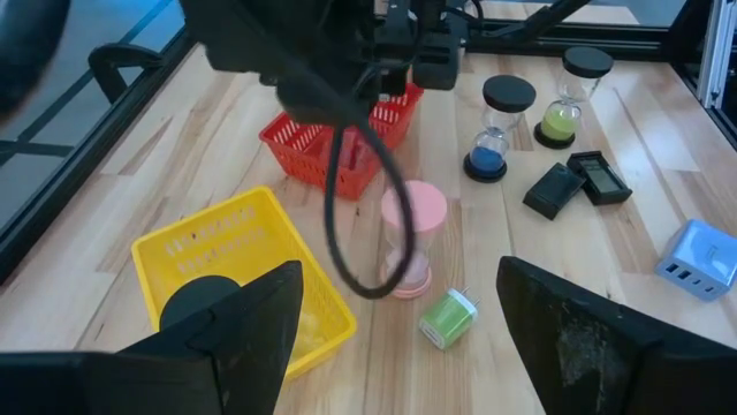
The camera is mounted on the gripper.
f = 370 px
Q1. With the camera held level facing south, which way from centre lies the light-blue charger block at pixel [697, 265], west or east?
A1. west

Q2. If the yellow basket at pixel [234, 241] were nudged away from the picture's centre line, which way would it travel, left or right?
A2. left

